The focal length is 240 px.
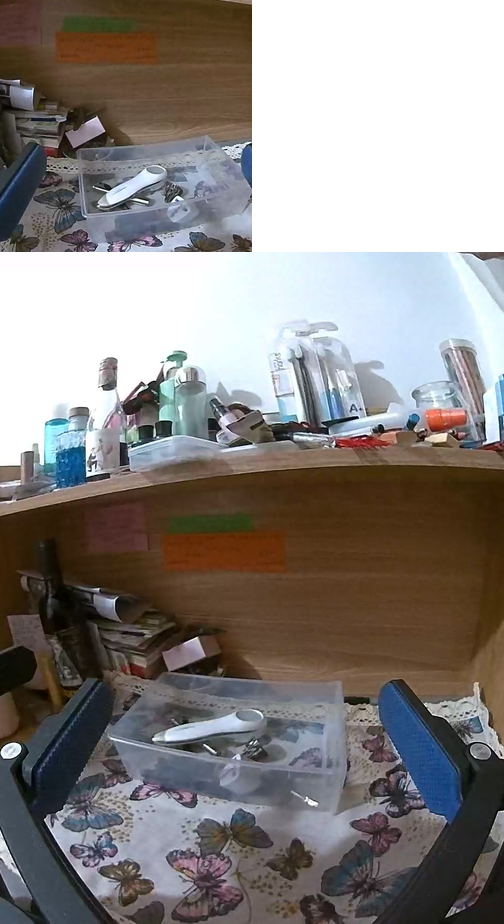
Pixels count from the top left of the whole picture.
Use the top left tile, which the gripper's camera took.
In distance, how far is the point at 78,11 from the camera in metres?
0.407

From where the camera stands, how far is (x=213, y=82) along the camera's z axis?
514mm

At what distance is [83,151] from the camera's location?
0.415m

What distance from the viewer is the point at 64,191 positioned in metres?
0.401

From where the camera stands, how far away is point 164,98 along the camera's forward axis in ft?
1.693

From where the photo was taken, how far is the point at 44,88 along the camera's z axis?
1.544 feet

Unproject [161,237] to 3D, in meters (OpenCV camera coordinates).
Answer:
(0.049, 0.172, 0.328)

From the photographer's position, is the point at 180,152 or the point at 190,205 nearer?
the point at 190,205

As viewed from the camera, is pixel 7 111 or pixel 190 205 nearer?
pixel 190 205

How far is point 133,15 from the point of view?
42.4 cm

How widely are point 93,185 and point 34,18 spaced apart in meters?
0.337

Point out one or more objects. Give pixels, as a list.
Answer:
- clear plastic box (225, 198)

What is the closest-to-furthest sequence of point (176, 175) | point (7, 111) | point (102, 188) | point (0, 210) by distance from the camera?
1. point (0, 210)
2. point (7, 111)
3. point (102, 188)
4. point (176, 175)

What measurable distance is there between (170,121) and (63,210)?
12.37 inches

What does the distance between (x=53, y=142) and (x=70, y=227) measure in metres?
0.153

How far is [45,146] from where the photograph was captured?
0.412 m

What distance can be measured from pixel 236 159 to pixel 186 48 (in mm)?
278

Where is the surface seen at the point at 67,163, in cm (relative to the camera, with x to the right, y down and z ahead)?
(-10.9, 7.3, 43.0)
